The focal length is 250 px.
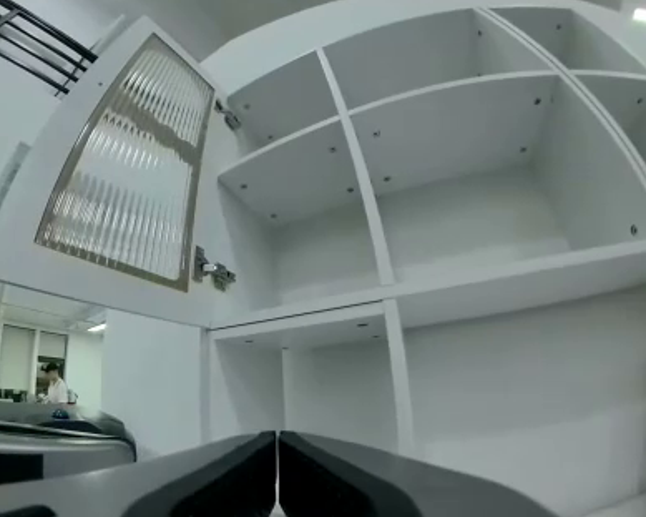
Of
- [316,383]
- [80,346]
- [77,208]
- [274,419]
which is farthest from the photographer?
[80,346]

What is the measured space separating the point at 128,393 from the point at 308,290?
3.075ft

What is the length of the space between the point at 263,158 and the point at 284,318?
1.076ft

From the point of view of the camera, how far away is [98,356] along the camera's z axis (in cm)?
397.7

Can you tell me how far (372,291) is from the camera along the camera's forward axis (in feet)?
0.966

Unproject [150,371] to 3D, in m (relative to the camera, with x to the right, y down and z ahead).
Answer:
(-0.664, 0.416, 0.754)

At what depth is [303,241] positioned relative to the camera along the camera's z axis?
653 mm

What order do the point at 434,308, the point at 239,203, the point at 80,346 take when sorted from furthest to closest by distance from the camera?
the point at 80,346
the point at 239,203
the point at 434,308

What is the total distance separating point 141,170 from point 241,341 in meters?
0.315

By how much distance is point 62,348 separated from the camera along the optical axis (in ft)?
12.815

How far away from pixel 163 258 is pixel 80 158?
0.575 ft

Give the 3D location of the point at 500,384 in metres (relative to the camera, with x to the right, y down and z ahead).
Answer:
(0.346, 0.215, 0.397)

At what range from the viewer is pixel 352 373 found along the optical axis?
18.94 inches

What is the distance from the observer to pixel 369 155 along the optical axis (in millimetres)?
511

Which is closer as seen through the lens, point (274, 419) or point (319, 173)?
point (274, 419)

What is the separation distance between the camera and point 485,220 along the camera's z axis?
524 mm

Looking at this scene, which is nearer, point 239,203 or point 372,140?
point 372,140

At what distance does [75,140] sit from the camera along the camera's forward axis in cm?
22.5

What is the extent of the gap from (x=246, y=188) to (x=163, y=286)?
32.1cm

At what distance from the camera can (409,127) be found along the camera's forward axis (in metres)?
0.455

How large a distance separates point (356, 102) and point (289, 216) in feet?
1.301

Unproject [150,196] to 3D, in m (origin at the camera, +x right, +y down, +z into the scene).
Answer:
(-0.250, -0.103, 0.325)

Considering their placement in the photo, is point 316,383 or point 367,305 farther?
point 316,383
